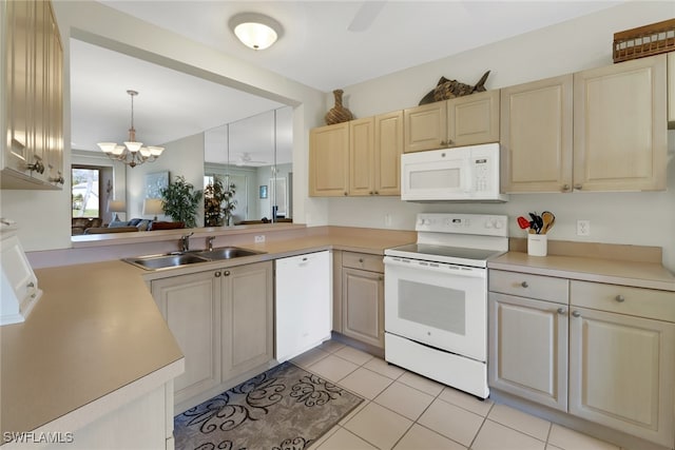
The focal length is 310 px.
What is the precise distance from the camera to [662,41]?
166 centimetres

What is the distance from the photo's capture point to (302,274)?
8.24 ft

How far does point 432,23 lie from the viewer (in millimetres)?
2217

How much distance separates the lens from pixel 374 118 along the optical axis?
2.82 metres

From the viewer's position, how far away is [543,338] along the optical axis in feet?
5.92

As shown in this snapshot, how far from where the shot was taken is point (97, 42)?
2.04m

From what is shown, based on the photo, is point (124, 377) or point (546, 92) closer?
point (124, 377)

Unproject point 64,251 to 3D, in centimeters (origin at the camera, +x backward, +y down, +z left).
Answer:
(-184, 16, 162)

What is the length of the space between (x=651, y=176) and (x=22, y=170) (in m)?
2.79

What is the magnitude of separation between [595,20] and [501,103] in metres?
0.78

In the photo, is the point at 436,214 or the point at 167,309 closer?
the point at 167,309

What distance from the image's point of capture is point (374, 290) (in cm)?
254

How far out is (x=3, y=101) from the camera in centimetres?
84

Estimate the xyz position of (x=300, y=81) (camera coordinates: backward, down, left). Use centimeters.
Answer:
(-320, -148, 39)

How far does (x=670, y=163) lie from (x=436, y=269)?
1.47 metres

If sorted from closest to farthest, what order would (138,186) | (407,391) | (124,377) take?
(124,377)
(407,391)
(138,186)

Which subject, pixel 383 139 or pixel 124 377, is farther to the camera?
pixel 383 139

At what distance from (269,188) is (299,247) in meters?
3.10

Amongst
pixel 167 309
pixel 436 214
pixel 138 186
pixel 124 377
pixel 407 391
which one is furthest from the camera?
pixel 138 186

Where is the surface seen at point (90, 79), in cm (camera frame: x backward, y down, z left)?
(-340, -160, 272)

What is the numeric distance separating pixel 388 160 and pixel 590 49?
153cm

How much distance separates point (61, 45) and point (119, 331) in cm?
176

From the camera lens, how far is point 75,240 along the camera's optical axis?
193 centimetres
